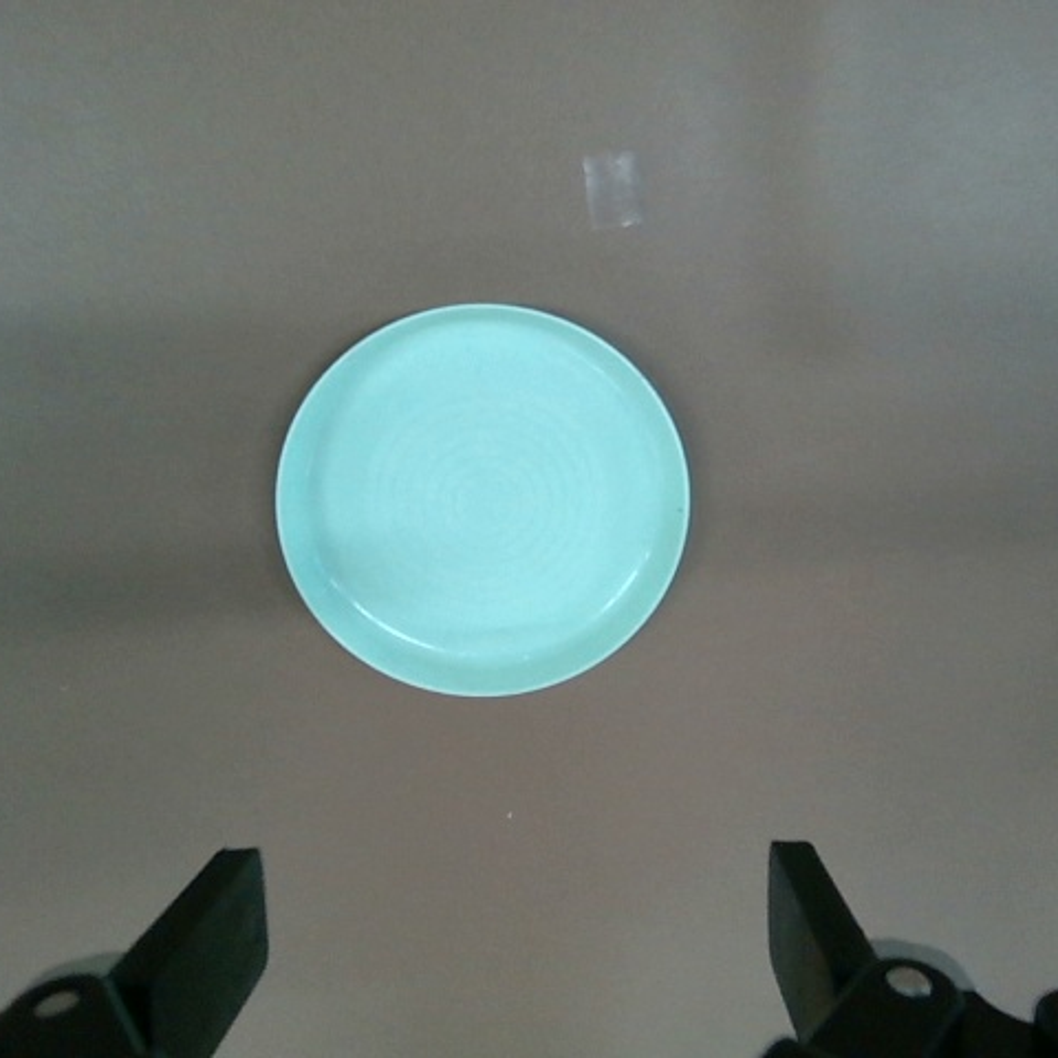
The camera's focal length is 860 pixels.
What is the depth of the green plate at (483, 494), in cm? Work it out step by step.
True span ≈ 18.7 cm
Edge pixels: (276, 500), (688, 500)
Span in pixels = 688 - 276 = 412 px
Distance from the camera = focal length * true span / span in pixels = 860 * 18.7 / 412 = 39.0 cm
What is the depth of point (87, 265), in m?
0.35
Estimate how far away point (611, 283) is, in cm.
37.4
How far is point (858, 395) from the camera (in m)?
0.40
